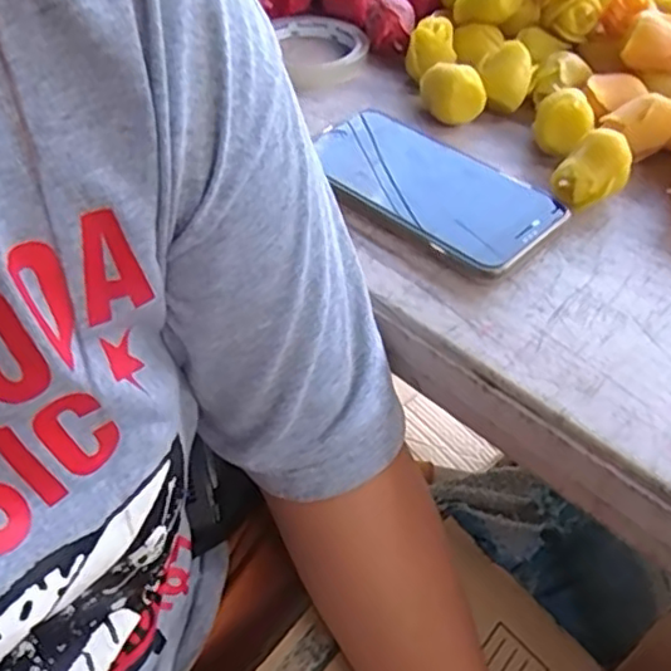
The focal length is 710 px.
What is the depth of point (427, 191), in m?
0.41
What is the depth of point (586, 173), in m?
0.39
